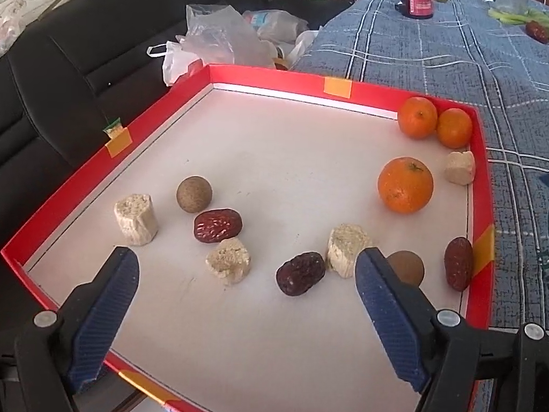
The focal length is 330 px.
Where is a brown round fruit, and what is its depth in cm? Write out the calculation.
Position in the image: (195, 192)
Opposite edges: (178, 202), (211, 186)
Size in the image = √((211 - 178)² + (202 - 186)²) = 37 px
Real size ≈ 2.3 cm
Distance from the camera = focal length × real size / size in the image = 330 × 2.3 / 37 = 20.5 cm
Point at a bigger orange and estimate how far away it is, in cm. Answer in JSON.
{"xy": [406, 184], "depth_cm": 17.4}
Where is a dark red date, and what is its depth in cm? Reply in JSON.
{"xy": [302, 272], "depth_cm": 15.3}
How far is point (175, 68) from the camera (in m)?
0.877
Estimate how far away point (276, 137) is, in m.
0.264
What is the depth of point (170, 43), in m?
0.976
